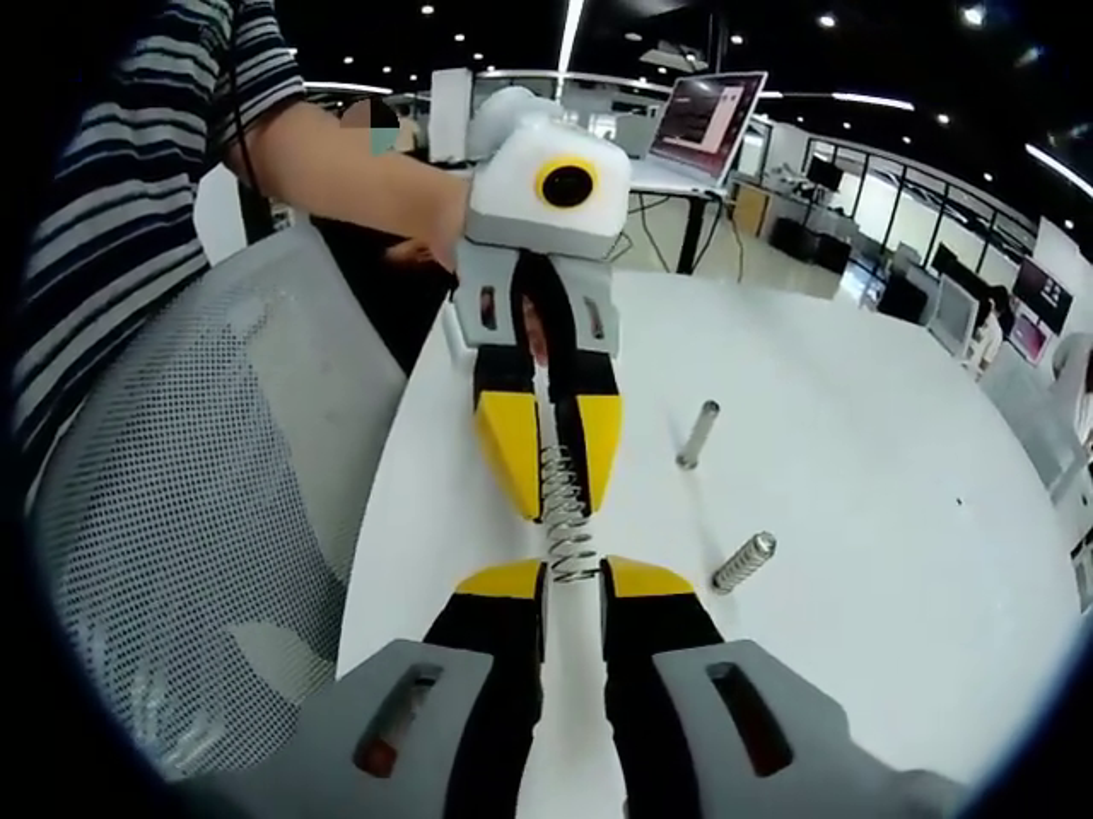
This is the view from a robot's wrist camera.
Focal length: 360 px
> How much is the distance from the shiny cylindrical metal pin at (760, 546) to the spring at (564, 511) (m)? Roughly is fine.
Around 0.11 meters, point to point.
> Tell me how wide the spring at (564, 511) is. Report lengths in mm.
Best guess: 15 millimeters.
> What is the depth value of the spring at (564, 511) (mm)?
Its depth is about 125 millimeters.
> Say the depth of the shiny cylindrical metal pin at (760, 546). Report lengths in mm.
Around 149 millimeters.
